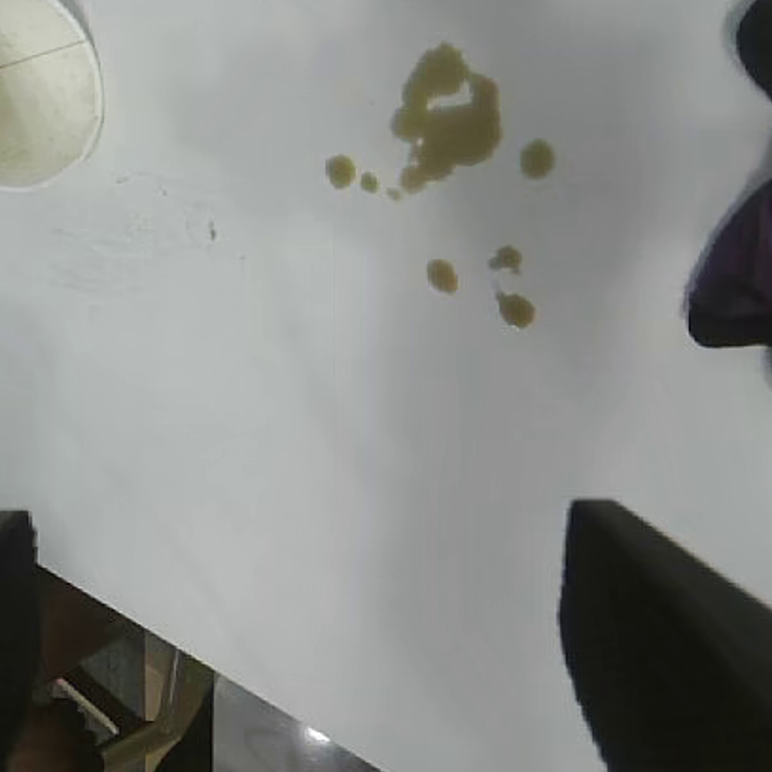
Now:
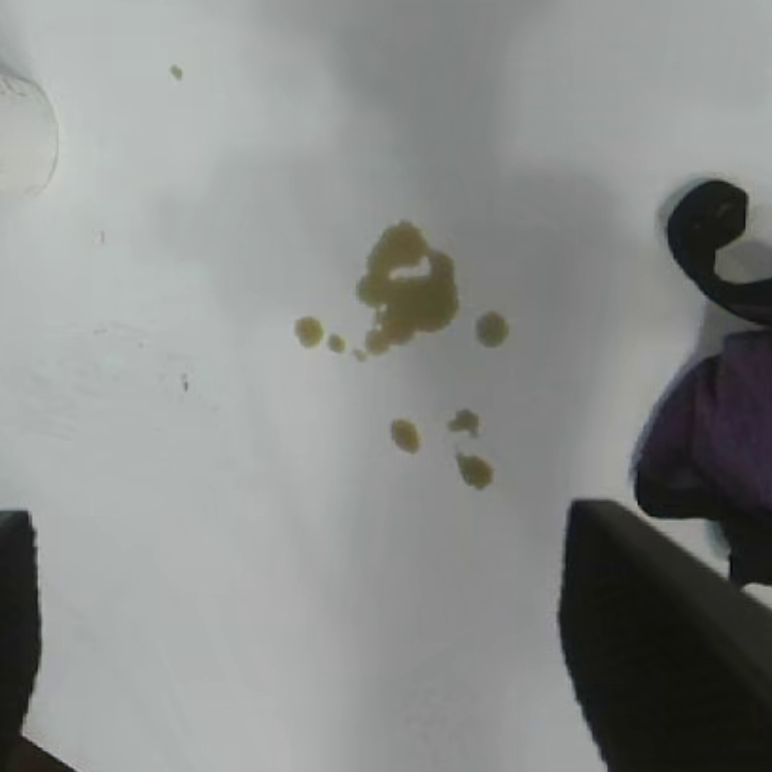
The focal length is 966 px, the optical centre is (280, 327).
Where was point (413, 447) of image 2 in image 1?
[450, 288]
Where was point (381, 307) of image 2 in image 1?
[417, 141]
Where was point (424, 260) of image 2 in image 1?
[465, 86]
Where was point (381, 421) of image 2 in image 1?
[416, 262]
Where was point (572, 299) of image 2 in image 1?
[626, 122]
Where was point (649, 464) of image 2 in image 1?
[705, 295]
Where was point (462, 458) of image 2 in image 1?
[503, 298]
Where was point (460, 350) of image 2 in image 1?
[503, 184]
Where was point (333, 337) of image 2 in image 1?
[366, 176]
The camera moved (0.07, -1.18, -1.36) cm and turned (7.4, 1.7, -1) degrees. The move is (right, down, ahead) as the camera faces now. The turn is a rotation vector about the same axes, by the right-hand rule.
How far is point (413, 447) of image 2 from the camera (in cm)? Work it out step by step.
In image 1: (450, 288)
Lens distortion: small
Without the rotation = (450, 288) rotated by (-7.4, -1.7, 1) degrees = (421, 416)
Parallax in y = 416 − 447 = -31 px
Pixels from centre = 416 − 327 = 89 px
Depth = (focal length × move down − pixels from centre × move ahead) ÷ parallax = (966 × (-1.18) − 89 × (-1.36)) ÷ (-31) = (-1139.88 − (-121.04)) ÷ (-31) = -1018.84 ÷ (-31) = 32.9 cm
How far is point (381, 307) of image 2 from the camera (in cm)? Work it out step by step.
In image 1: (417, 141)
Lens distortion: small
Without the rotation = (417, 141) rotated by (-7.4, -1.7, 1) degrees = (388, 271)
Parallax in y = 271 − 307 = -36 px
Pixels from centre = 271 − 327 = -56 px
Depth = (focal length × move down − pixels from centre × move ahead) ÷ parallax = (966 × (-1.18) − (-56) × (-1.36)) ÷ (-36) = (-1139.88 − 76.16) ÷ (-36) = -1216.04 ÷ (-36) = 33.8 cm
